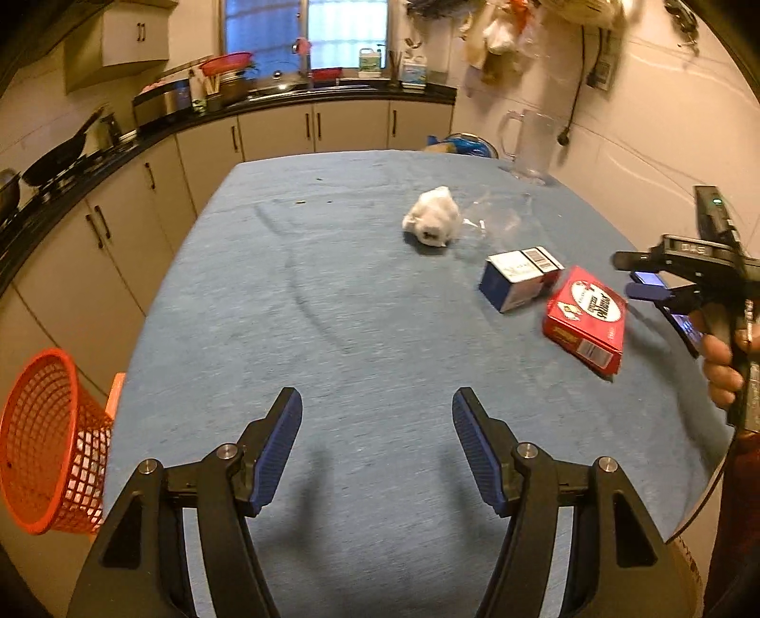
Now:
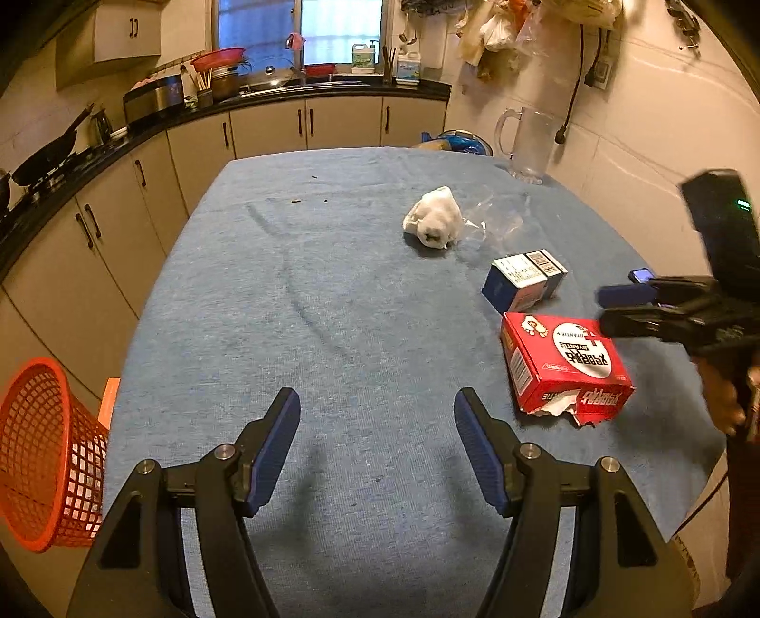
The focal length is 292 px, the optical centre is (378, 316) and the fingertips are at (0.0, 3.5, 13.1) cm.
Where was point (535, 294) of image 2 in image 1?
[532, 289]
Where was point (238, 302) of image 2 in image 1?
[243, 296]
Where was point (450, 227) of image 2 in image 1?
[448, 226]
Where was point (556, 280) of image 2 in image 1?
[553, 276]
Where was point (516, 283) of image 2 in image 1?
[510, 278]
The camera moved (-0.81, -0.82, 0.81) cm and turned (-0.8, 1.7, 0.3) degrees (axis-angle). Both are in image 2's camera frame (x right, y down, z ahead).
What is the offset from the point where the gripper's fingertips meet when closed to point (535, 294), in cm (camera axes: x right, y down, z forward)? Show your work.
In image 1: (532, 289)
Lens distortion: too large to triangulate
Depth ≈ 22.5 cm
Right of the camera ≈ 13.6 cm
Down from the camera ≈ -2.0 cm
From the fingertips = (right, down, depth) − fingertips = (13.6, -2.0, 22.5) − (0.0, 3.5, 13.1) = (13.6, -5.5, 9.4) cm
Would the fingertips close on that exact spot? no
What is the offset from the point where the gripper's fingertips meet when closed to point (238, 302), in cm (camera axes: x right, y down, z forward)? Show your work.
In image 1: (243, 296)
Lens distortion: small
Without the rotation = (243, 296) rotated by (0.8, -1.7, -0.3) degrees = (232, 292)
Parallax in y = 292 − 302 = -10 px
Pixels from centre = 292 − 316 = -24 px
Depth = (focal length × move down − pixels from centre × move ahead) / parallax = (292 × (-0.82) − (-24) × 0.81) / (-10) = (-239.44 − (-19.44)) / (-10) = -220 / (-10) = 22.0 cm
Right of the camera ≈ -11.5 cm
Down from the camera ≈ -1.2 cm
From the fingertips = (right, down, depth) − fingertips = (-11.5, -1.2, 22.0) − (0.0, 3.5, 13.1) = (-11.5, -4.7, 8.9) cm
Would the fingertips close on that exact spot? no
